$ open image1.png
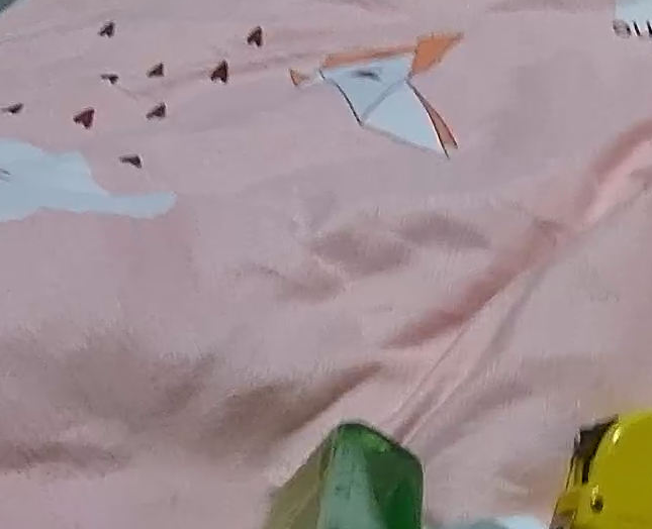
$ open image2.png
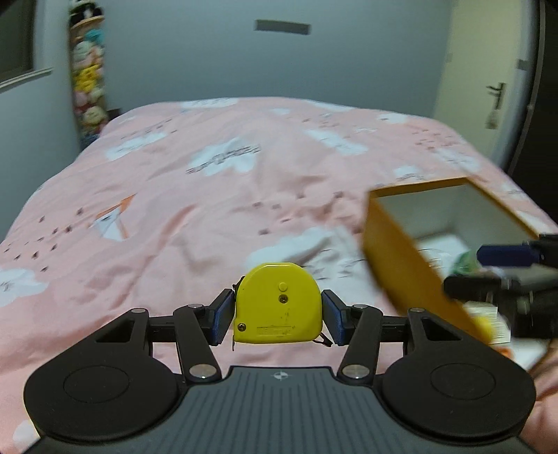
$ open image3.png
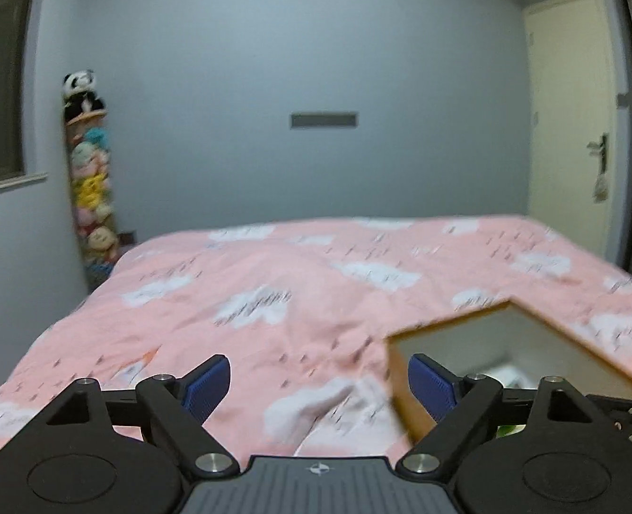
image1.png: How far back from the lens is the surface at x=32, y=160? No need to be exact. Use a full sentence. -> Looking through the camera, the surface at x=32, y=160 is about 313 millimeters away.
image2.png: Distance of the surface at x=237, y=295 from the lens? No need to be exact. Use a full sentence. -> As far as I can tell, the surface at x=237, y=295 is 141 millimeters from the camera.
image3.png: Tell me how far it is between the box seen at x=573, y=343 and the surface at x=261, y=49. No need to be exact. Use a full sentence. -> The real-world distance between the box seen at x=573, y=343 and the surface at x=261, y=49 is approximately 2260 millimeters.
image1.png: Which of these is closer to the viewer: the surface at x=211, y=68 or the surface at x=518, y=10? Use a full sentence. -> In the depth comparison of the surface at x=211, y=68 and the surface at x=518, y=10, the closer one is the surface at x=211, y=68.
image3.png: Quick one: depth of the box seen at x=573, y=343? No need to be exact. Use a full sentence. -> Relative to the camera, the box seen at x=573, y=343 sits at a depth of 344 millimeters.
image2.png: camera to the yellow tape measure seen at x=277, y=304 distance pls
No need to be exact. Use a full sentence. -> The distance between the lens and the yellow tape measure seen at x=277, y=304 is 141 millimeters.
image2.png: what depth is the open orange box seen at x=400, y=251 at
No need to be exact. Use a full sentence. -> Along the camera's viewing axis, the open orange box seen at x=400, y=251 is 284 millimeters out.
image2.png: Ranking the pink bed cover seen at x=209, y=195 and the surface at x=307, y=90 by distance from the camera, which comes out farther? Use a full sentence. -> When the pink bed cover seen at x=209, y=195 and the surface at x=307, y=90 are compared by camera distance, the farther is the surface at x=307, y=90.
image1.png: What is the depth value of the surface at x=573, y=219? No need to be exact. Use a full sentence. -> Relative to the camera, the surface at x=573, y=219 sits at a depth of 312 millimeters.
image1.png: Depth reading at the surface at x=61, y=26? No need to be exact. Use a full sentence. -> From where the picture was taken, the surface at x=61, y=26 is about 487 millimeters away.
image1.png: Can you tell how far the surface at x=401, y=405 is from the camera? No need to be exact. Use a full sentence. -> The surface at x=401, y=405 appears at a camera distance of 256 millimeters.
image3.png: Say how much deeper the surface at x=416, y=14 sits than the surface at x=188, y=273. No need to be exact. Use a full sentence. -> The depth of the surface at x=416, y=14 exceeds that of the surface at x=188, y=273 by 1114 millimeters.
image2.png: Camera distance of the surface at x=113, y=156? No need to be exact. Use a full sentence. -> Seen from the camera, the surface at x=113, y=156 lies at a depth of 562 millimeters.
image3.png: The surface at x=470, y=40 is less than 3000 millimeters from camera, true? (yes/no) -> Yes.
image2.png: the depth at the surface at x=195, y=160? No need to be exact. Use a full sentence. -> The range from the camera to the surface at x=195, y=160 is 570 millimeters.
